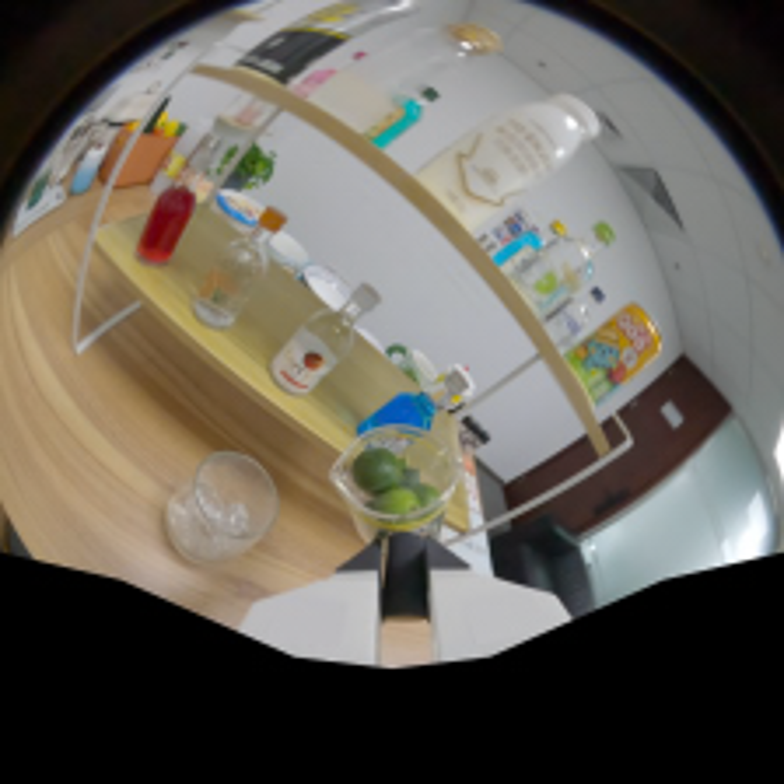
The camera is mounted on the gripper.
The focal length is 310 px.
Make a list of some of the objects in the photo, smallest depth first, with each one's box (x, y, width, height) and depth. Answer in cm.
red liquid bottle: [136, 133, 81, 133]; 14.5 cm
clear glass bottle: [192, 206, 95, 123]; 17.4 cm
yellow snack package: [564, 304, 98, 98]; 18.4 cm
clear glass bottle: [270, 284, 112, 112]; 19.9 cm
clear drinking glass: [164, 452, 116, 112]; 22.9 cm
blue liquid bottle: [357, 371, 112, 63]; 23.7 cm
white bowl: [270, 231, 42, 42]; 57.3 cm
white bowl: [301, 266, 49, 46]; 64.8 cm
green potted plant: [228, 144, 48, 45]; 95.1 cm

